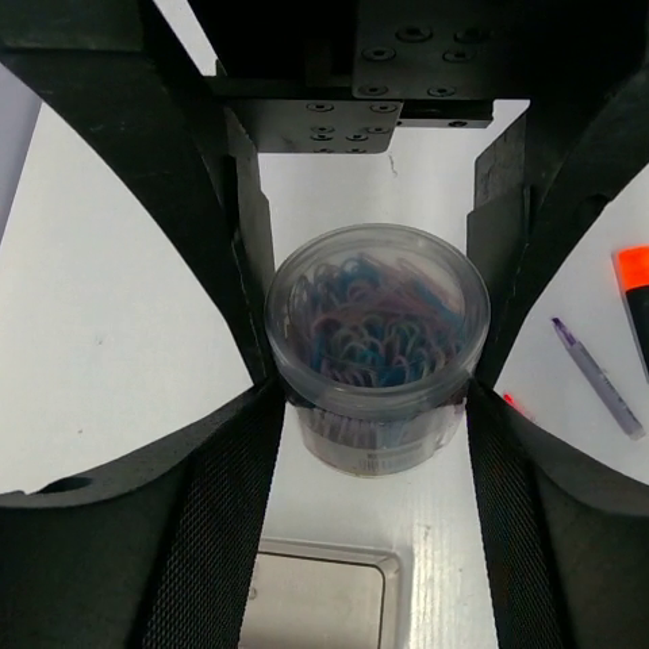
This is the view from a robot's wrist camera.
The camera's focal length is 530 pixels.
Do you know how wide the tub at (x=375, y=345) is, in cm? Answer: ~5.7 centimeters
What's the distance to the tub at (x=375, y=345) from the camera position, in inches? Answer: ~5.3 inches
